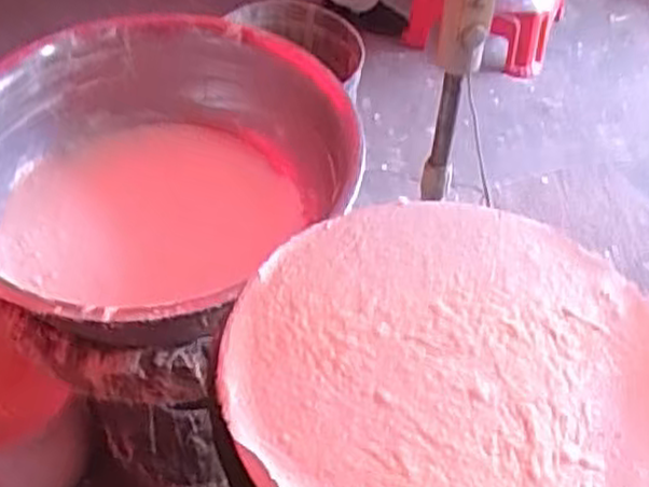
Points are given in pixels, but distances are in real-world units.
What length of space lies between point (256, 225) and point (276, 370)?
54.1cm

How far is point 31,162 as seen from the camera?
1.18 m

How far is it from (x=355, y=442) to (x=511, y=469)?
119 millimetres

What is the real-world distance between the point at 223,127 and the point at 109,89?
17.4 centimetres

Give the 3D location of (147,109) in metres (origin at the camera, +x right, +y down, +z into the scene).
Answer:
(-0.264, -0.201, 1.246)

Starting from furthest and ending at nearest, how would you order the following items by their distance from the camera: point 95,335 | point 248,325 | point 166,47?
point 166,47 > point 95,335 > point 248,325

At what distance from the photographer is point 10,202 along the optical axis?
46.61 inches

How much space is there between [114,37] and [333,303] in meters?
0.63

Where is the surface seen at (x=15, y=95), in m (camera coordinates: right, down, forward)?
(-0.420, -0.202, 1.140)

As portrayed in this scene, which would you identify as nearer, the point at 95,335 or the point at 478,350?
the point at 478,350

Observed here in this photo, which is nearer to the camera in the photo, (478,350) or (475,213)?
(478,350)

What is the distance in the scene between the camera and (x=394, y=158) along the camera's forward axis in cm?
232.7

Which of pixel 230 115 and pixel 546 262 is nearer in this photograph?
pixel 546 262

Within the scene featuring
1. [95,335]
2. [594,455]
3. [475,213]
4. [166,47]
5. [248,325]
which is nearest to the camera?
[594,455]

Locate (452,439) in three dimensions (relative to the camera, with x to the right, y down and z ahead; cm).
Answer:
(9.8, 15.0, 63.7)

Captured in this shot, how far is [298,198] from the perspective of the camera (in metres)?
1.19

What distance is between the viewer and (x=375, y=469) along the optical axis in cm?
62.1

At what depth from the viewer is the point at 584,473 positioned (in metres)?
0.63

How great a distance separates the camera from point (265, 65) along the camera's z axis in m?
1.18

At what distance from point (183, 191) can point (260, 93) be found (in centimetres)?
18.9

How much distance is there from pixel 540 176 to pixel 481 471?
191.9 centimetres

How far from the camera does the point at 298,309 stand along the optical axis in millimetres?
720

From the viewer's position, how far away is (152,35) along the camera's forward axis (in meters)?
1.16
